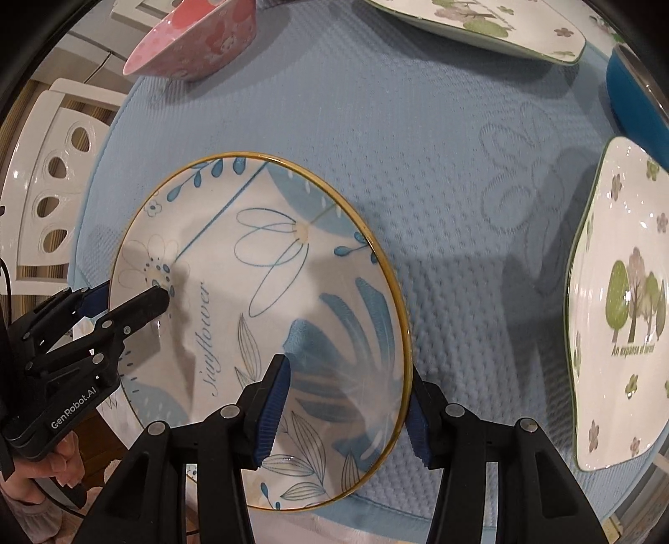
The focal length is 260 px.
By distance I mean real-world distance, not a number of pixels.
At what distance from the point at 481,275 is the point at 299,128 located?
0.110 metres

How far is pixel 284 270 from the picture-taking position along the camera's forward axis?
0.393 feet

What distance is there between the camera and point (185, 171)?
0.122 metres

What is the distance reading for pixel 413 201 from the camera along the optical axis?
100mm

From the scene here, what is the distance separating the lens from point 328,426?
0.118 m

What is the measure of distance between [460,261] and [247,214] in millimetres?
103

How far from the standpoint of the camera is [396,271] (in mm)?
104

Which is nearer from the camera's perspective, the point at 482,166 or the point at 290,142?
the point at 482,166

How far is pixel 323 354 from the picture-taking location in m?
0.117

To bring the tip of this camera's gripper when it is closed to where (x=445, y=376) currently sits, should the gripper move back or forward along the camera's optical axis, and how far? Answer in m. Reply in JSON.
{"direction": "back", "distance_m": 0.027}

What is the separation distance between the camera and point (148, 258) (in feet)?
0.479

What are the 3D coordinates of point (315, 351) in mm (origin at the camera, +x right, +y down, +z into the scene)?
(-10, 26, 118)

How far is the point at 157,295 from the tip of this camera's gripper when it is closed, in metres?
0.125

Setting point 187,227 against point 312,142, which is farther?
point 187,227

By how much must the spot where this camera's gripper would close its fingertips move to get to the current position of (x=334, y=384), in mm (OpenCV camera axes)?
(-2, 6, -12)

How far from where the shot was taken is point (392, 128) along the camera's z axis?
99 mm

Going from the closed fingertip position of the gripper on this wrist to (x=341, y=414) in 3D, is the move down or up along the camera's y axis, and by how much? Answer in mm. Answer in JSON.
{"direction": "down", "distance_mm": 21}

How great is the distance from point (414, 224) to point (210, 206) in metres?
0.108

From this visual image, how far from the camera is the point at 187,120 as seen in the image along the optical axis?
130 millimetres

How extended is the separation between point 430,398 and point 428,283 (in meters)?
0.045

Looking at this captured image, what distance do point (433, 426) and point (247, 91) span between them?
19.3 centimetres

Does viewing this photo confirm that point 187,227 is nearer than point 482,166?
No

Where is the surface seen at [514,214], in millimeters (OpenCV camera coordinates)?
(77, -35, 88)

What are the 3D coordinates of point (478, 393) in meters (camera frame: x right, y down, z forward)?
(0.063, 0.044, 0.096)

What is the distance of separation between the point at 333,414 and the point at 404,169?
0.386 feet
